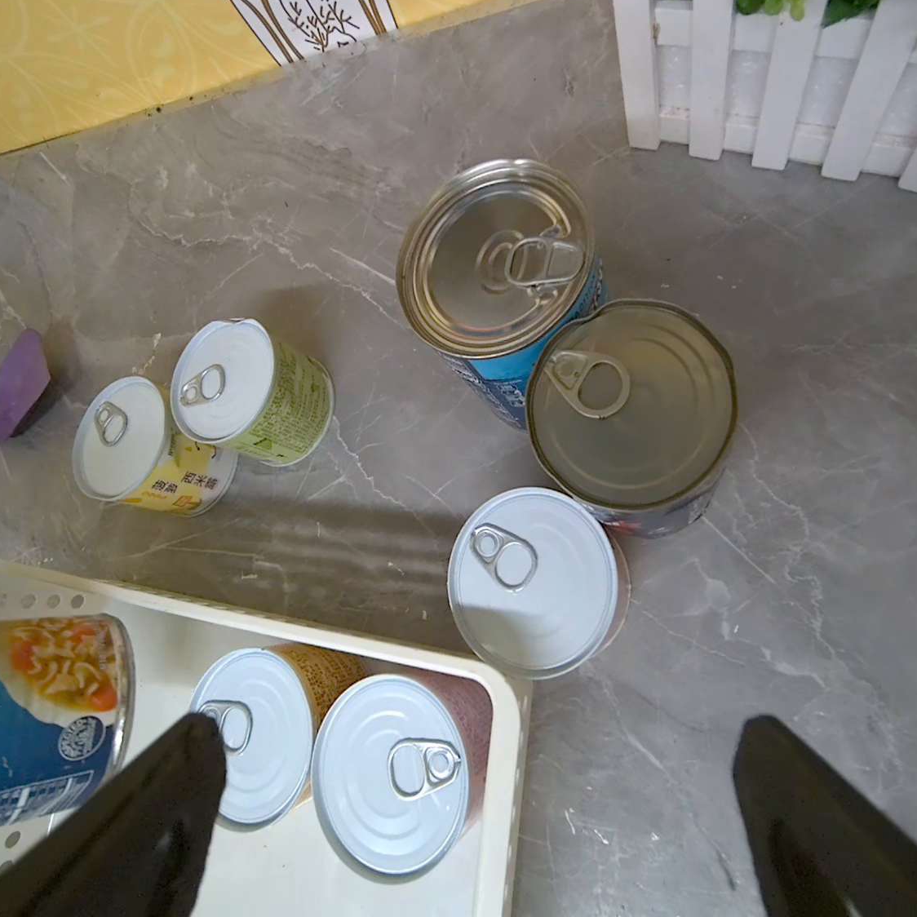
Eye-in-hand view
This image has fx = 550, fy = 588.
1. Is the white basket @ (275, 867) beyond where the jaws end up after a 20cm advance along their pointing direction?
no
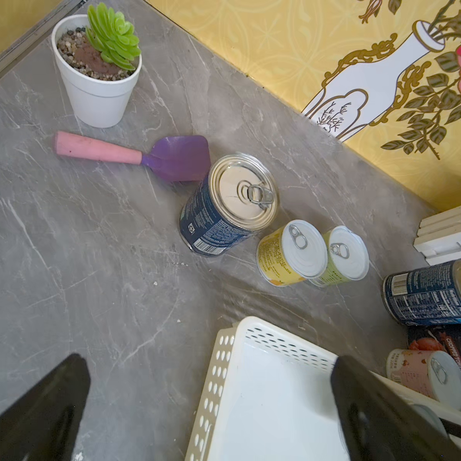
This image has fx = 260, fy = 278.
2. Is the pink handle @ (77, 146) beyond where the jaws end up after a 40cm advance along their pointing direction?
no
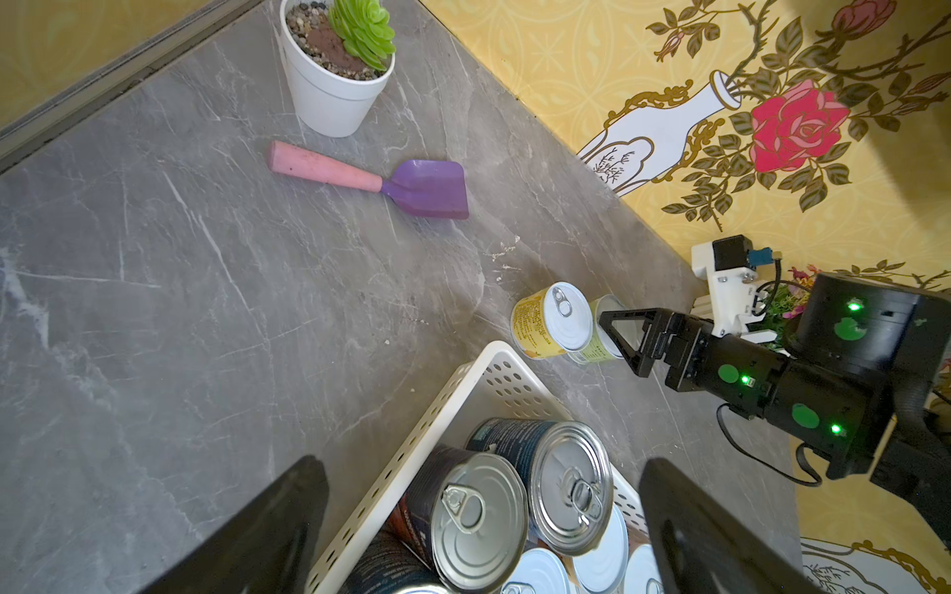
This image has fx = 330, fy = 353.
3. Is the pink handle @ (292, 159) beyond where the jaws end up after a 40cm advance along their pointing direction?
no
